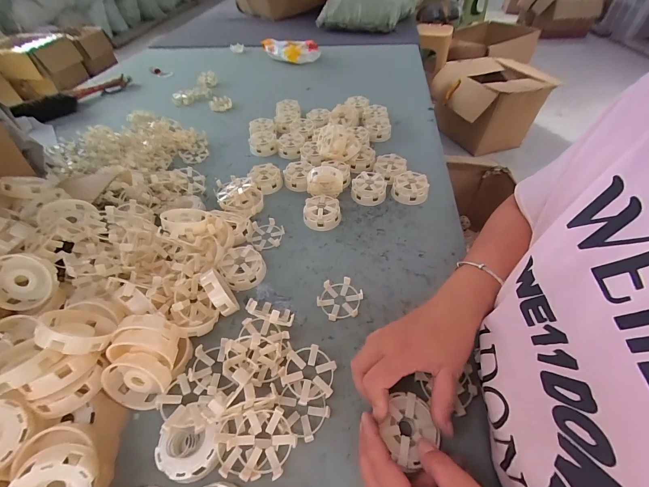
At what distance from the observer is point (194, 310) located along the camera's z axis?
368 mm

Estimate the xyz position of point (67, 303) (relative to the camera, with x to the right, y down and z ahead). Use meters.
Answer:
(-0.332, 0.077, 0.363)

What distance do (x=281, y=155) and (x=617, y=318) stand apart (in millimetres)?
591

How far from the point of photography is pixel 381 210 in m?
0.521

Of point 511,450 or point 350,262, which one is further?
point 350,262

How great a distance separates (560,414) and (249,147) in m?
0.673

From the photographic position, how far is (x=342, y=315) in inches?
15.32

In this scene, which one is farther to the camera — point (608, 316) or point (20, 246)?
point (20, 246)

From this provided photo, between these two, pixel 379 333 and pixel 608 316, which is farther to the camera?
pixel 379 333

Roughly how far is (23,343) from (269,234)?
12.73 inches

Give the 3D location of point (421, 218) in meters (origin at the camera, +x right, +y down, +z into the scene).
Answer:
(0.175, -0.045, 0.509)

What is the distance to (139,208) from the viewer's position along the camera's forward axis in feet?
1.563

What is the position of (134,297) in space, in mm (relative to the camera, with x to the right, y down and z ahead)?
(-224, 63, 333)

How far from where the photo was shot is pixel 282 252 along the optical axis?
47.3cm

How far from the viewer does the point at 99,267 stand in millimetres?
352

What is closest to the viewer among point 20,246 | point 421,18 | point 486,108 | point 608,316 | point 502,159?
point 608,316

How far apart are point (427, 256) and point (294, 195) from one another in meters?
0.277

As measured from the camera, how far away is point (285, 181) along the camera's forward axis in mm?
573

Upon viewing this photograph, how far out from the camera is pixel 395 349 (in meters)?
0.287

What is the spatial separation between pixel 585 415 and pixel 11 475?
1.614ft

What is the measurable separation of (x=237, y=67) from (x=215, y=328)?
3.389 ft

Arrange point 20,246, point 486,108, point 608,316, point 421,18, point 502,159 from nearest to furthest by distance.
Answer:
point 608,316 < point 20,246 < point 486,108 < point 502,159 < point 421,18

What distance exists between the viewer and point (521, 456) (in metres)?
0.222
